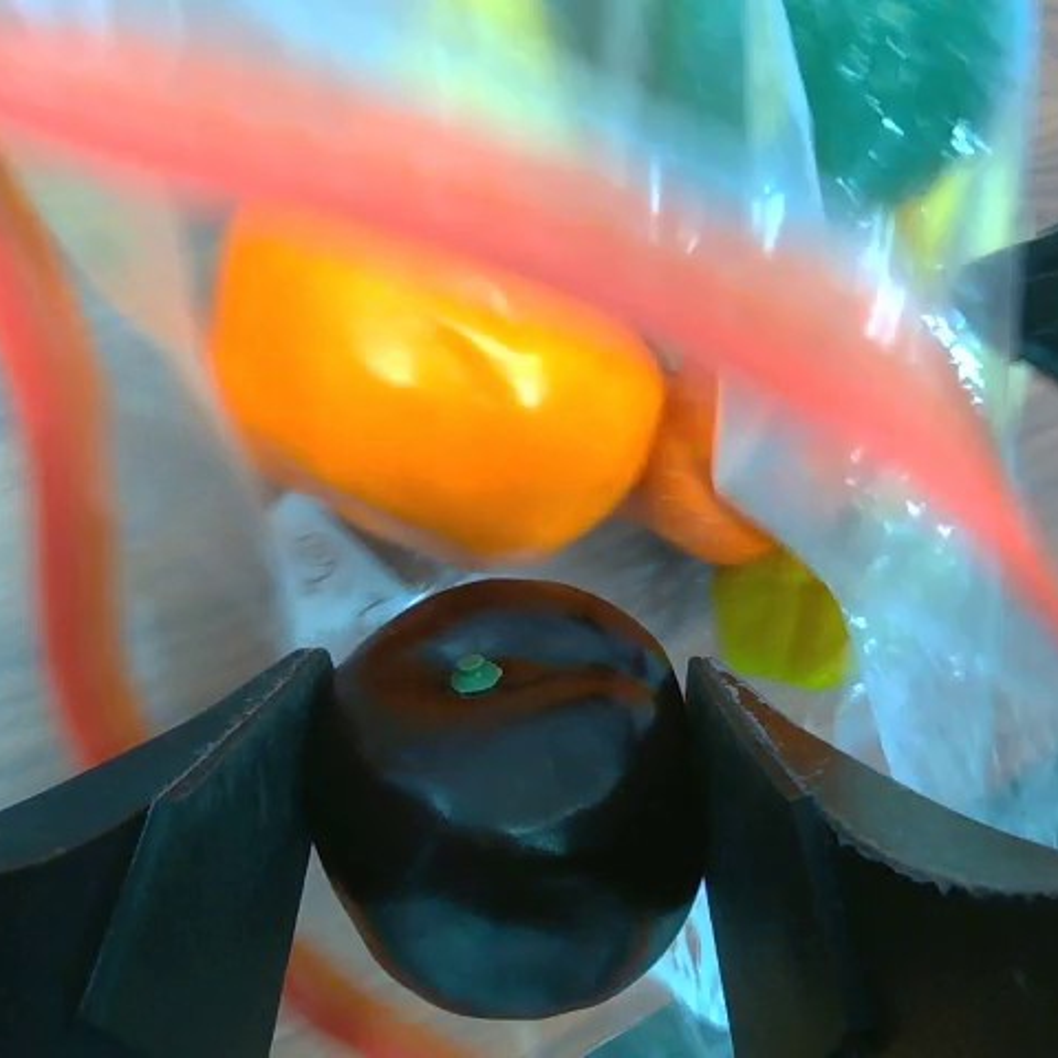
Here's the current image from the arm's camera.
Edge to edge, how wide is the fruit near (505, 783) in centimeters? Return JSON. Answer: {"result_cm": 5.3}
